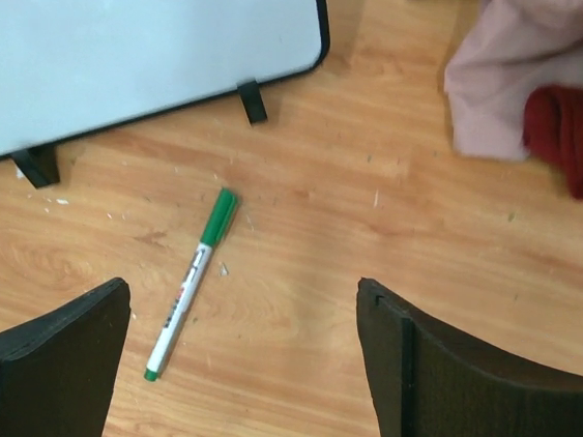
**gripper needs to line up with the green marker cap seen at <226, 203>. which way should it move sideways, left or right?**
Left.

**To end up at the green marker cap seen at <226, 203>, should the pink cloth seen at <546, 27> be nudged left or right?**
Left.

**Suppose the gripper extends 30 cm forward. Do the fingertips end up beyond the point level with the pink cloth seen at <546, 27>? Return a boolean.**
True

**The green marker cap seen at <226, 203> stays where it is. Does the pink cloth seen at <546, 27> need to move up or down in the image to get there?**
Down.

